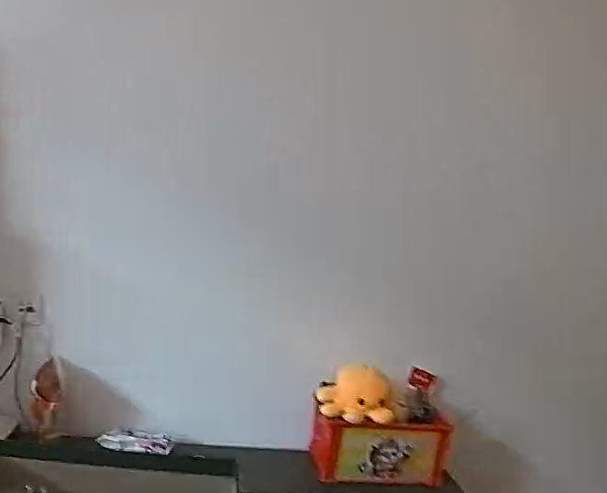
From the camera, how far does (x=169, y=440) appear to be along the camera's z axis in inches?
53.66

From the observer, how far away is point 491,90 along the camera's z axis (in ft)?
5.081

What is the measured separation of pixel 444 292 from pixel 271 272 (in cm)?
47.6

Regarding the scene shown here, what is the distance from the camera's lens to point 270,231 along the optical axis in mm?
1435

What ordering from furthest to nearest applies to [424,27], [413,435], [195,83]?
[424,27] → [195,83] → [413,435]

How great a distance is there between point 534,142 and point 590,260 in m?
0.384

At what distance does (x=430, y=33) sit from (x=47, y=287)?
1263 mm

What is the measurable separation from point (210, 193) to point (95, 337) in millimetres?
471

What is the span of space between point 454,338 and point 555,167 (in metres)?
0.614

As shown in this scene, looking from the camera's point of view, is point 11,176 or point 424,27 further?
point 424,27

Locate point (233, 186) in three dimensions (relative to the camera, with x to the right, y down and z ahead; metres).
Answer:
(-0.169, -0.151, 1.418)

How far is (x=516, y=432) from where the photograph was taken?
62.10 inches

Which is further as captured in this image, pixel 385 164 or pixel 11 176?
pixel 385 164

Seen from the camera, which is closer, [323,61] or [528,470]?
[323,61]

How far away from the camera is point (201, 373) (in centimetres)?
140.7

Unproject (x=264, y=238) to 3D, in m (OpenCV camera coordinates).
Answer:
(-0.097, -0.019, 1.431)

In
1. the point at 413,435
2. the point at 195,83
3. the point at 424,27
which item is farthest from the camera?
the point at 424,27

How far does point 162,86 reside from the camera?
1387 millimetres

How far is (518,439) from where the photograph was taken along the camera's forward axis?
62.20 inches

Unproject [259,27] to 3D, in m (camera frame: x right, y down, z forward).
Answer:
(-0.077, -0.588, 1.433)

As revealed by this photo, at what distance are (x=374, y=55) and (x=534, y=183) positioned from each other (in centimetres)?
56.3

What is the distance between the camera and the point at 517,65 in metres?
1.567

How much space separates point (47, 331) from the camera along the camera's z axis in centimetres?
133.5
